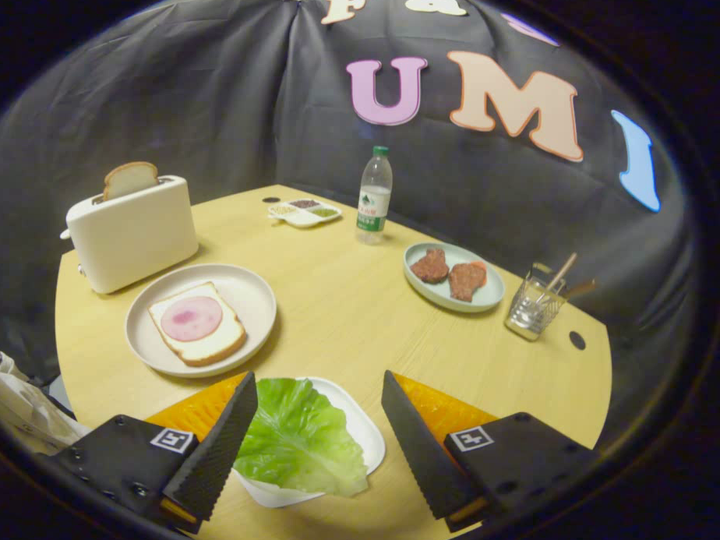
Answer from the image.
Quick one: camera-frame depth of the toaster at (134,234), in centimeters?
27.5 cm

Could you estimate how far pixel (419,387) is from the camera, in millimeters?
121 mm

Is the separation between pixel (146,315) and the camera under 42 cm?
yes

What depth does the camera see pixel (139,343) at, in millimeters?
213 mm

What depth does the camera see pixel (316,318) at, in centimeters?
35.0 cm

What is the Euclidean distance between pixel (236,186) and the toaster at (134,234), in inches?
29.2 in

